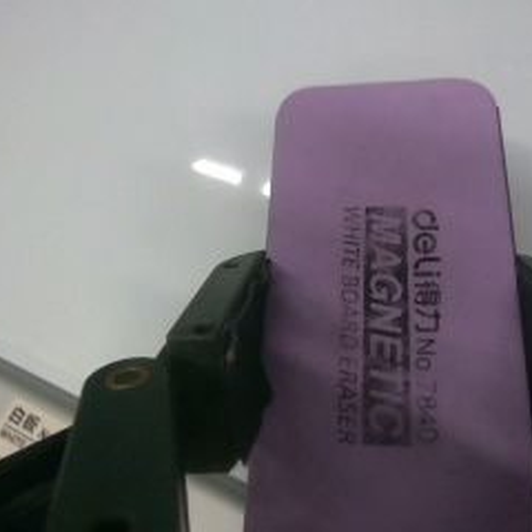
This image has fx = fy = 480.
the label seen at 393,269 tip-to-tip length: 4 cm.
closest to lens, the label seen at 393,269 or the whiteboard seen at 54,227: The label.
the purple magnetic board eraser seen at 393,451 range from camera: 8 cm.
